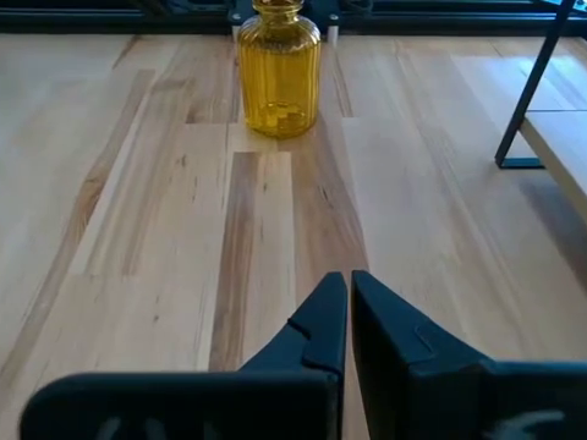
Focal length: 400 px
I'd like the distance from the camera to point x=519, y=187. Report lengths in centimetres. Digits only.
28.4
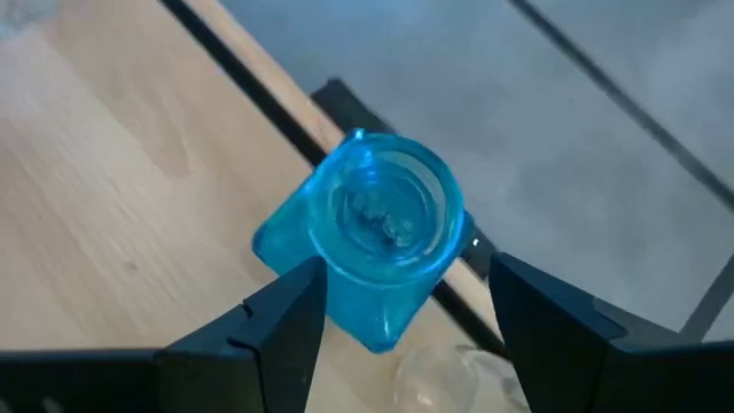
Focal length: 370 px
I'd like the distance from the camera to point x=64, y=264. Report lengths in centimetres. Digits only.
20.6
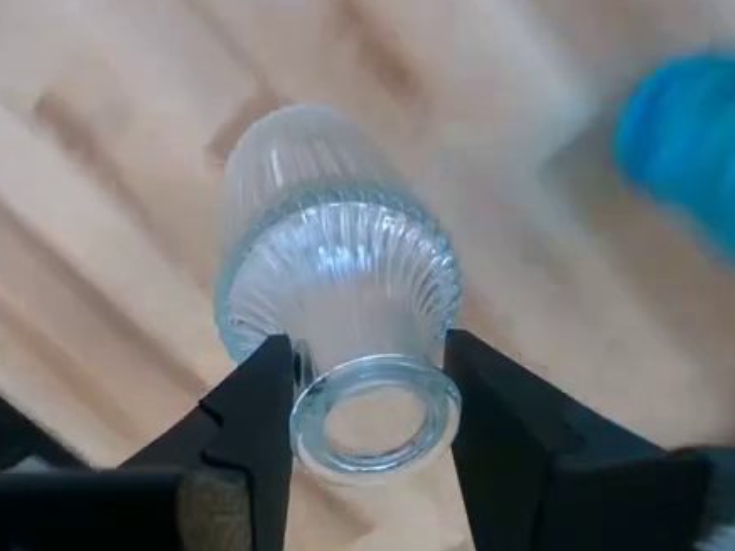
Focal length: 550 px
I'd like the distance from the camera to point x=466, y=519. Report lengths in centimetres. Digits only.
31.6
